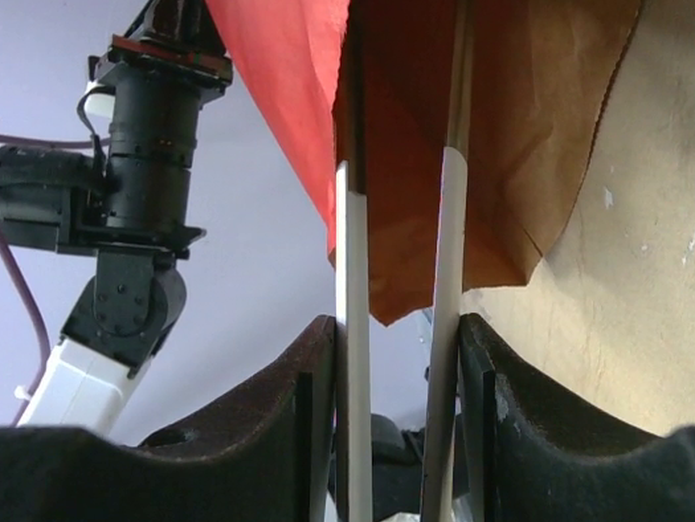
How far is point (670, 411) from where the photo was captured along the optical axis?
0.648 feet

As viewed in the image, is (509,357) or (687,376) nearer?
(509,357)

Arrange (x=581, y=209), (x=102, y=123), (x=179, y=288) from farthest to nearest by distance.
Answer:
(x=102, y=123)
(x=179, y=288)
(x=581, y=209)

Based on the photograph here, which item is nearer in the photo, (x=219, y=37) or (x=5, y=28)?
(x=219, y=37)

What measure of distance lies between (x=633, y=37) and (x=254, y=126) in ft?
1.64

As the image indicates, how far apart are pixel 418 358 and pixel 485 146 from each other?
57.8 cm

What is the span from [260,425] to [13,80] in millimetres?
593

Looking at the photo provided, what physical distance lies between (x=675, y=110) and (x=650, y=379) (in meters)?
0.11

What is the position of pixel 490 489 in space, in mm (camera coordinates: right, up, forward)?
(22, -35, 87)

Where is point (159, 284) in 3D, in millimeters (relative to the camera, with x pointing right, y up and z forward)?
(-130, -16, 412)

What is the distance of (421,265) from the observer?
0.825 feet

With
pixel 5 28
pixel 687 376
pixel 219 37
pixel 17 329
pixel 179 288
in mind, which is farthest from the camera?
pixel 17 329

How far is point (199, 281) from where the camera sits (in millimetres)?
676

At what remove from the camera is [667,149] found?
153mm

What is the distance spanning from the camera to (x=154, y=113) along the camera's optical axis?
39.9 cm

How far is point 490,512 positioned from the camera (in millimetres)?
87

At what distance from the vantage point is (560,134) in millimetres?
205

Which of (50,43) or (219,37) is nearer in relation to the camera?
(219,37)

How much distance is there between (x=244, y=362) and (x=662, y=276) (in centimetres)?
61.7

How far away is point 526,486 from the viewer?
64mm

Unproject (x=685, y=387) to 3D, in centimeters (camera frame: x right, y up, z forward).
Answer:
(11.5, -4.3, 18.3)

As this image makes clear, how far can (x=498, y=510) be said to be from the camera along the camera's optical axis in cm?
8.0
